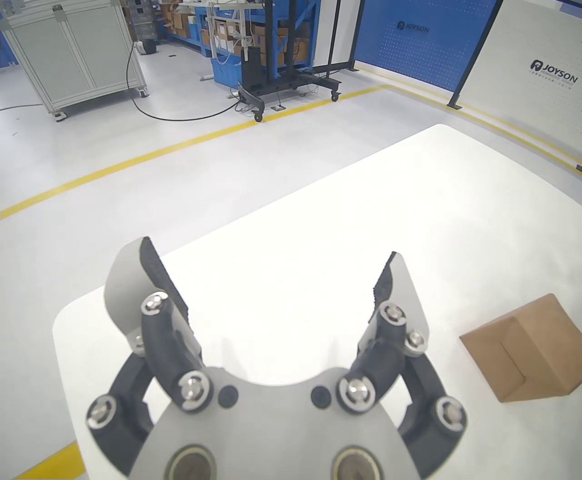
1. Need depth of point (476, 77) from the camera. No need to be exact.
2.1 metres
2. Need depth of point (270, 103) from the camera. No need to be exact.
2.2 metres
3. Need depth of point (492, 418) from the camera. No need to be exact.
0.2 metres
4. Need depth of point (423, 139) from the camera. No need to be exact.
0.6 metres
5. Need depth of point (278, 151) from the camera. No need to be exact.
1.6 metres
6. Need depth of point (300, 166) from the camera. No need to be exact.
1.5 metres
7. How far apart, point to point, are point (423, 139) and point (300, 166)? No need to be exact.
1.0 metres
